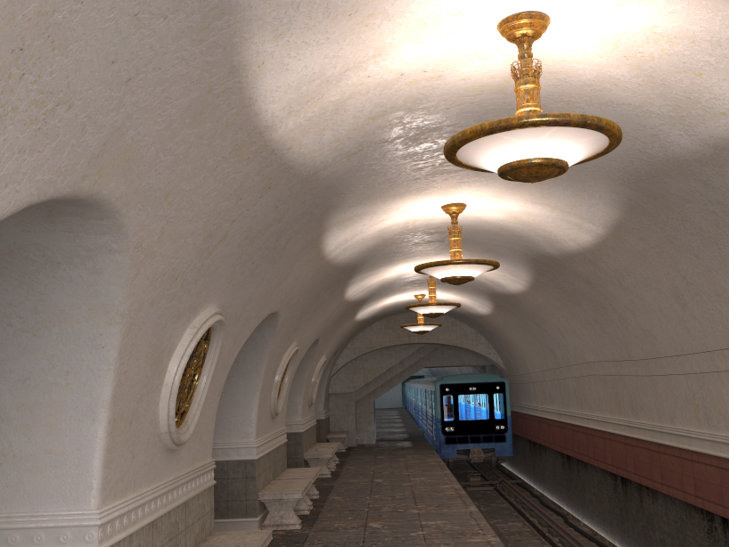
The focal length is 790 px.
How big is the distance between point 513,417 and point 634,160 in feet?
58.1

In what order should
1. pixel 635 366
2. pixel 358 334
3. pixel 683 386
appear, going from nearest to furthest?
pixel 683 386 < pixel 635 366 < pixel 358 334

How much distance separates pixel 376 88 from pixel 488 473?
21.1 metres

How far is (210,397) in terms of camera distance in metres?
7.89

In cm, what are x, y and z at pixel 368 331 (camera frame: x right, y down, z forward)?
(12, 174, 2361)

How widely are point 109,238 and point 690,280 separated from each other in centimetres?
613

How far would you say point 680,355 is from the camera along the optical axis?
9525 mm

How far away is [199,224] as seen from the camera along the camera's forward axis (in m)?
5.16

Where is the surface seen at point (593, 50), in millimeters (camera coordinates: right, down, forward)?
(1447, -1408, 4964)

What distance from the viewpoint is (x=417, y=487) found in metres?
14.5

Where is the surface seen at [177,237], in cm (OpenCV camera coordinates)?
(-117, -23, 497)

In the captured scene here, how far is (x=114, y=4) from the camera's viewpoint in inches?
110

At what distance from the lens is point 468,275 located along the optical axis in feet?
29.9

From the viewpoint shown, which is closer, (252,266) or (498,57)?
(498,57)

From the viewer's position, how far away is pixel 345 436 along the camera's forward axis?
75.5 ft

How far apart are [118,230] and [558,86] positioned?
10.6 ft

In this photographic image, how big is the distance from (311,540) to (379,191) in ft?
15.7

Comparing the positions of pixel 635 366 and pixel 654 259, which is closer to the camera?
pixel 654 259

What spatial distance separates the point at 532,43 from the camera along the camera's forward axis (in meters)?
4.60

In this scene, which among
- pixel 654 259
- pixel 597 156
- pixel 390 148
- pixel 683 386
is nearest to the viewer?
pixel 597 156

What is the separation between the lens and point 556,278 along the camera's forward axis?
473 inches

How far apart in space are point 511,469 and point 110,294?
71.9 feet

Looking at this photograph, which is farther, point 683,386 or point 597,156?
point 683,386
